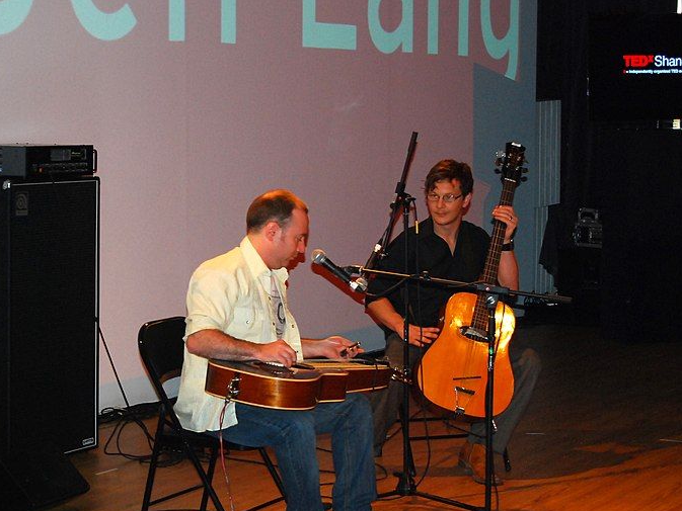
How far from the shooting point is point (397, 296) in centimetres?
536

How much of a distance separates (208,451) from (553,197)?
16.4 feet

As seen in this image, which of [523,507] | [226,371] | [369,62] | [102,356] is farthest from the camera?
[369,62]

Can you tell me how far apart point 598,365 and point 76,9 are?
3985mm

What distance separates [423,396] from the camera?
486cm

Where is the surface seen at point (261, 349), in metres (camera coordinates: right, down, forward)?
(-0.26, 0.31, 3.95)

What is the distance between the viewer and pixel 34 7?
5559mm

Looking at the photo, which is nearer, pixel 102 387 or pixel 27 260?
pixel 27 260

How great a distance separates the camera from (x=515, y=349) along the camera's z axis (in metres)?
5.33

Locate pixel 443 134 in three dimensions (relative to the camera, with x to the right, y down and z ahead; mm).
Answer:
(704, -837, 8383)

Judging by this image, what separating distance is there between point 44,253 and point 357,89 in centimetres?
287

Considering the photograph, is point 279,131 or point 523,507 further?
point 279,131

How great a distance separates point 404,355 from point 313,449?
0.73 m

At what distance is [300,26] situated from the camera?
7058 mm

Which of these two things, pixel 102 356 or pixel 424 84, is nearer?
pixel 102 356

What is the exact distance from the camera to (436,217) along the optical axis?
5.31 m

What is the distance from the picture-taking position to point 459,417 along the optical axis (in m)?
4.92

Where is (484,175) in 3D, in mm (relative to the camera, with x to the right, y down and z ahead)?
(1049, -583, 8876)

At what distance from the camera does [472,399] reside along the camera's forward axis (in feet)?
15.9

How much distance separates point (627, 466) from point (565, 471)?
294mm

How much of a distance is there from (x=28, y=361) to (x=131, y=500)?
78 centimetres

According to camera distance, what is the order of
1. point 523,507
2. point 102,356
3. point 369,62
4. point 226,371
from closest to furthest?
point 226,371
point 523,507
point 102,356
point 369,62

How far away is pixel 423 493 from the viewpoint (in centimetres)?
481
